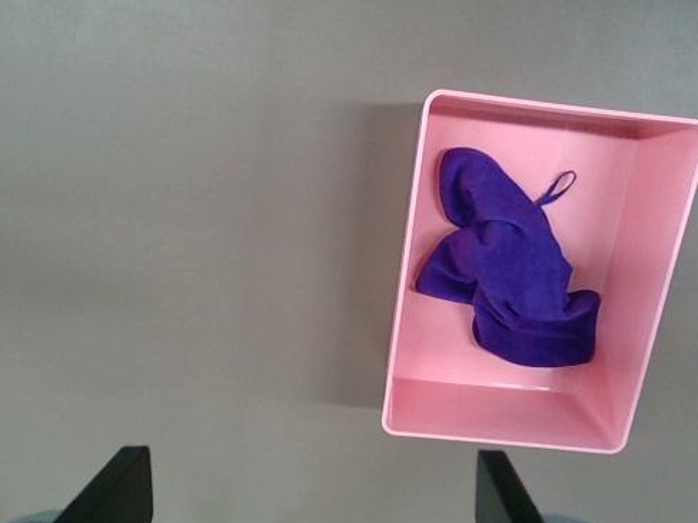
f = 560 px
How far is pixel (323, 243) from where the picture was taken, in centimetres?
58.5 cm
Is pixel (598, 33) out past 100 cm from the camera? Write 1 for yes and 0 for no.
0
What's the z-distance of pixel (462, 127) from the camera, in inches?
21.6 in
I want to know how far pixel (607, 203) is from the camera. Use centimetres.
57.0 cm
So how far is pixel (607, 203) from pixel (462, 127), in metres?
0.173 m
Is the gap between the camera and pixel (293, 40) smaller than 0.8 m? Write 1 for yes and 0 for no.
1
